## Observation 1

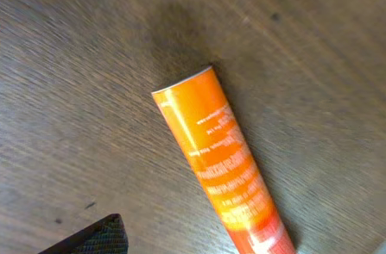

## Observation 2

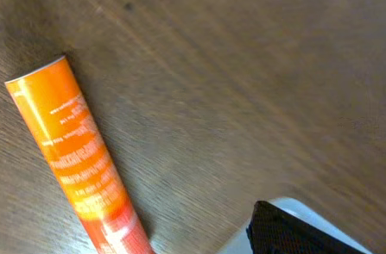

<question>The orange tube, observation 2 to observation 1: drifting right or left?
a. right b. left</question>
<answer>a. right</answer>
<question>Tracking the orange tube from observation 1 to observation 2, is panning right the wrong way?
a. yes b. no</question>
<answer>a. yes</answer>
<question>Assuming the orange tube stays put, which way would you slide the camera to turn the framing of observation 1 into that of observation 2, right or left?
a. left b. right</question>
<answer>b. right</answer>
